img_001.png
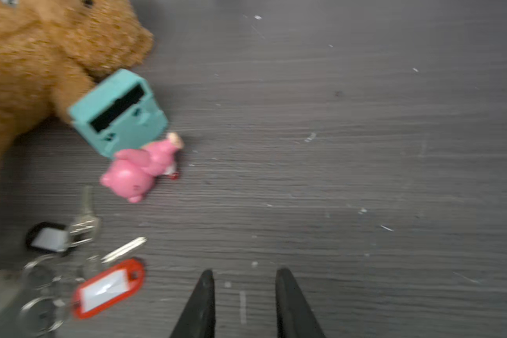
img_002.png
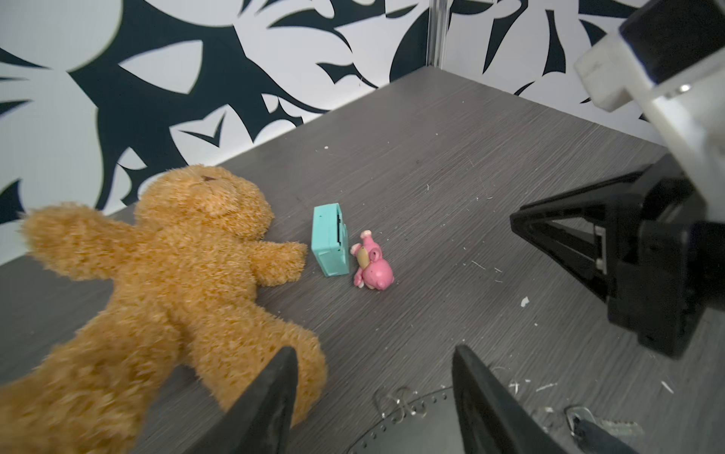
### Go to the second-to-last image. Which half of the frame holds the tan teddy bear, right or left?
left

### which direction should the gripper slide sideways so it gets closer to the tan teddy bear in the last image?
left

